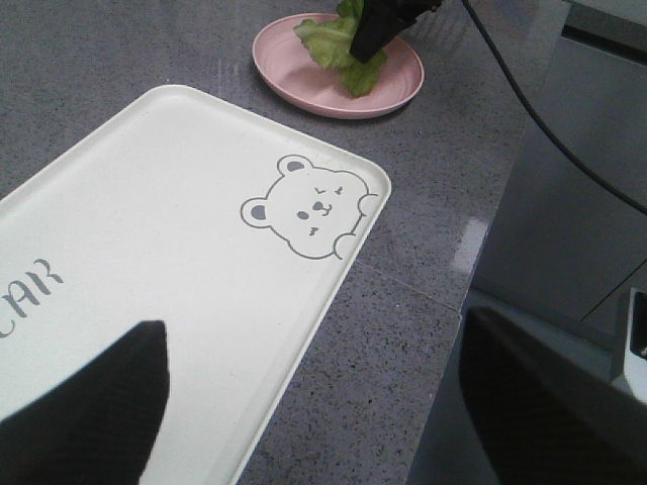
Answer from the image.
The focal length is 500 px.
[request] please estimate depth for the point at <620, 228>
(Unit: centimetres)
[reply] Looks like 106.0 cm.
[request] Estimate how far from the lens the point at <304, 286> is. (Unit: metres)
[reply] Somewhere near 0.392 m.
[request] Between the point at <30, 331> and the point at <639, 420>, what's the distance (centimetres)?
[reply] About 36.0 cm.
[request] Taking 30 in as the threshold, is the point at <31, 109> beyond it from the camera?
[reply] No.
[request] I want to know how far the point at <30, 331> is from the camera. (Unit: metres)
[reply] About 0.340 m.
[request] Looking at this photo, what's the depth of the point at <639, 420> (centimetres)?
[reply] Roughly 7.3 cm.
